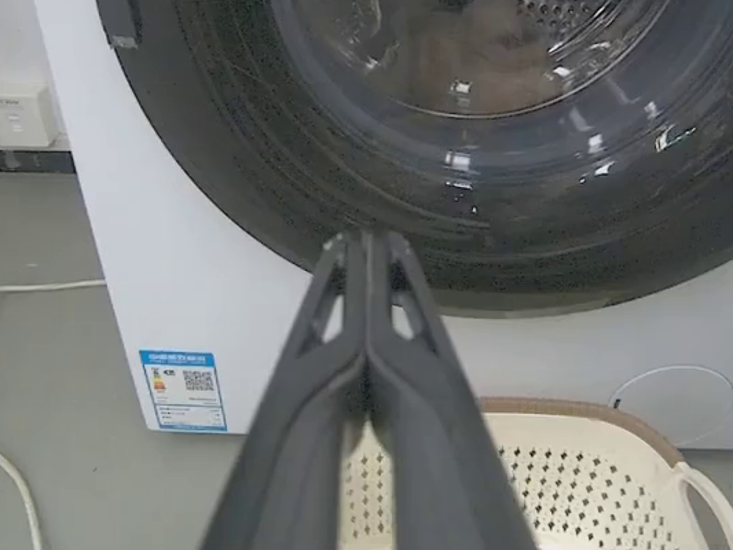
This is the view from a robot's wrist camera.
which of the spot at (x=95, y=477) and the spot at (x=436, y=263) does the camera see from farther away
Answer: spot at (x=95, y=477)
Which one is more in the foreground, the spot at (x=41, y=358) or the spot at (x=151, y=98)?
Answer: spot at (x=151, y=98)
please estimate depth for the spot at (x=428, y=102)
Give it in centimetres.
Answer: 49.3
Estimate how far from the lens the spot at (x=633, y=340) is. Give it in centimetres.
Answer: 57.5
